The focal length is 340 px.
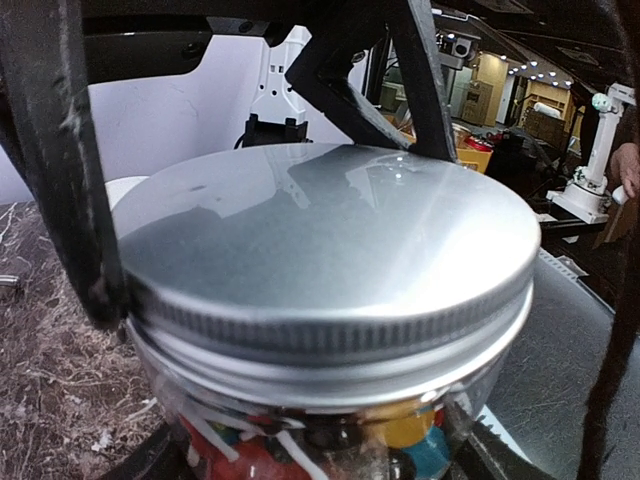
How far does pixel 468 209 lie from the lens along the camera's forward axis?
0.201 feet

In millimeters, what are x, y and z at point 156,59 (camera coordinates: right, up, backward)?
(-49, 57, -90)

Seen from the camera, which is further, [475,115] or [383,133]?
[475,115]

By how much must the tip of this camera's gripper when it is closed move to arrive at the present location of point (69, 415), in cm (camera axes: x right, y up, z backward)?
(-18.2, -7.5, -9.6)

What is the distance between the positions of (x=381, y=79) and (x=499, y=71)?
13.474 feet

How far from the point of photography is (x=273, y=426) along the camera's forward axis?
4.4cm

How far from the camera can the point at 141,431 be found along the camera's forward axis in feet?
0.64

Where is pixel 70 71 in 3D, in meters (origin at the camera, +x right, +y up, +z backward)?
(-0.027, 0.019, -0.029)

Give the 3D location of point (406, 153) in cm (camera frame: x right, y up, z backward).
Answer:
(2.8, 2.6, -9.8)

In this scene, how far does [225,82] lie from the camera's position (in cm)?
58.0

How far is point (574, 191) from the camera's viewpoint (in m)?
0.69

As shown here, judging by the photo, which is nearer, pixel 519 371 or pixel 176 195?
pixel 176 195

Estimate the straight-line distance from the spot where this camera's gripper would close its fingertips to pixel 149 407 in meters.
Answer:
0.19

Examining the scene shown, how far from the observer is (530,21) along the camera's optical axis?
3.53 meters

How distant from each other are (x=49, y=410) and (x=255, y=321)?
0.888ft

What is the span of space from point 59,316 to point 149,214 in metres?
0.31

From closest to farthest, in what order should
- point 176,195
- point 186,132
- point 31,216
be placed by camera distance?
point 176,195 → point 31,216 → point 186,132

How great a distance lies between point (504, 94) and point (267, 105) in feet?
14.69

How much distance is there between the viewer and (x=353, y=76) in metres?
0.66

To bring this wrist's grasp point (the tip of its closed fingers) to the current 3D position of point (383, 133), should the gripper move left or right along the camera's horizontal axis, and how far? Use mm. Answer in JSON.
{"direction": "right", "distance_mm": 21}

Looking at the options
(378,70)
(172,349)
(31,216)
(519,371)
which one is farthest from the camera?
(378,70)

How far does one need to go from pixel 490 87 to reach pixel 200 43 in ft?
15.31

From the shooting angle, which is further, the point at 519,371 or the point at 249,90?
the point at 249,90

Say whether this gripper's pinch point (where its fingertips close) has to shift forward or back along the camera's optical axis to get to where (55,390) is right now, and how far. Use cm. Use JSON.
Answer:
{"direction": "forward", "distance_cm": 11.0}

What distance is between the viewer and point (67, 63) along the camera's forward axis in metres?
0.03

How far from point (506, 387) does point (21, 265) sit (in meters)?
0.55

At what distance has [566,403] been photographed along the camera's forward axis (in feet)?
0.79
